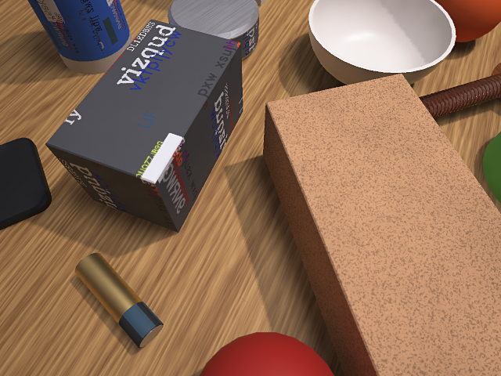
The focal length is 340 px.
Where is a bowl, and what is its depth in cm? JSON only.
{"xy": [380, 37], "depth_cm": 33.8}
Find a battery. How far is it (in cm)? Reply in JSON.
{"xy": [119, 299], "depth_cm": 20.5}
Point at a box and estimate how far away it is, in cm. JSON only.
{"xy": [155, 123], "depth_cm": 20.3}
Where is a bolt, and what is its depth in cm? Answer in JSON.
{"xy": [464, 95], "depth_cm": 27.5}
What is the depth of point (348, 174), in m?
0.199
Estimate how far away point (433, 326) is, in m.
0.158
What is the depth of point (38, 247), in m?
0.240
